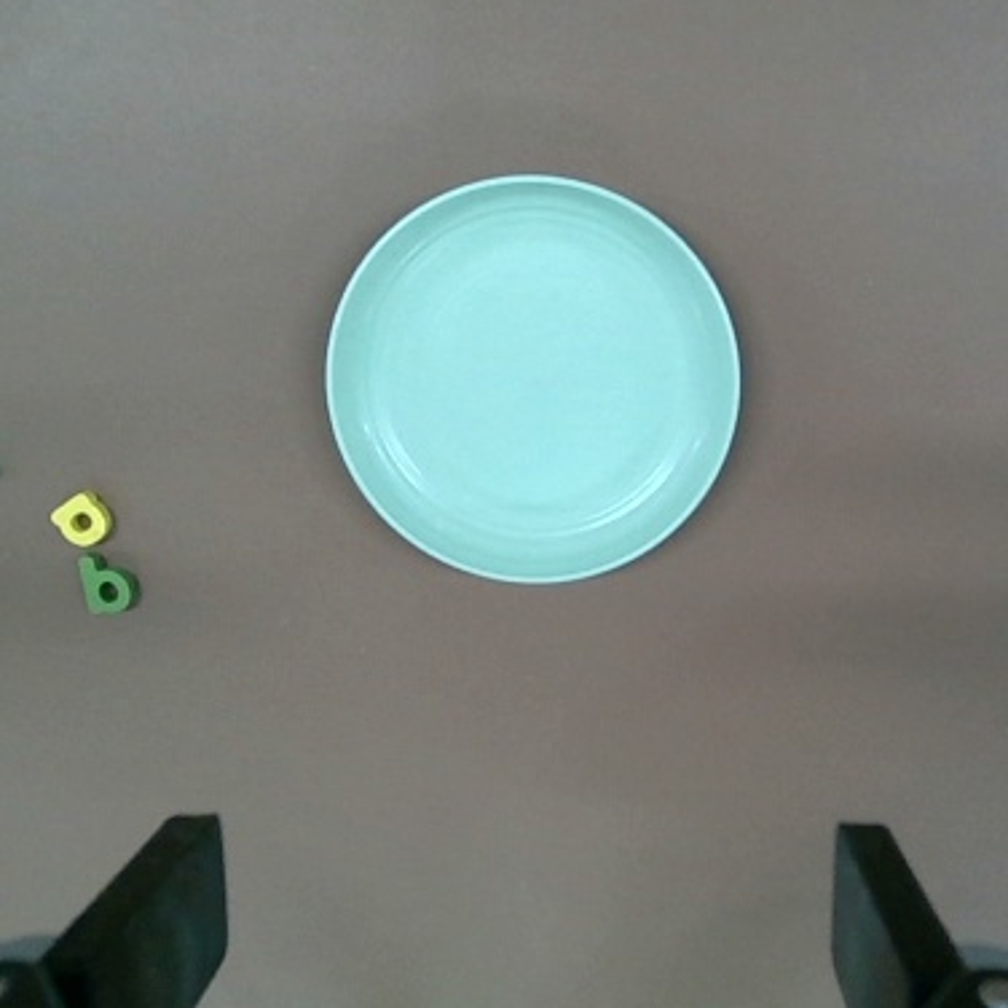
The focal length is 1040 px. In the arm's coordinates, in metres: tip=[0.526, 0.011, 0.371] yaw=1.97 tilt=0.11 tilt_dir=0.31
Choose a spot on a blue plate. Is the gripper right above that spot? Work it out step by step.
Blue plate: at (532, 355)
Where the gripper would land: (584, 425)
Offset right in the picture ≈ -0.025 m
Offset up in the picture ≈ 0.036 m
Picture right, in the arm's axes = (cos(yaw), sin(yaw)) = (cos(1.97), sin(1.97)) = (-0.389, 0.921)
Picture up, in the arm's axes = (-sin(yaw), cos(yaw)) = (-0.921, -0.389)
Move = offset right × picture right + offset up × picture up = -0.025 × (-0.389, 0.921) + 0.036 × (-0.921, -0.389) = (-0.023, -0.037) m
Target = tip + move = (0.526, 0.011) + (-0.023, -0.037) = (0.503, -0.026) m
Distance to move = √((-0.023)² + (-0.037)²) = 0.044 m
Lined up (within 0.02 m)? 0.044 ≥ 0.02, so no
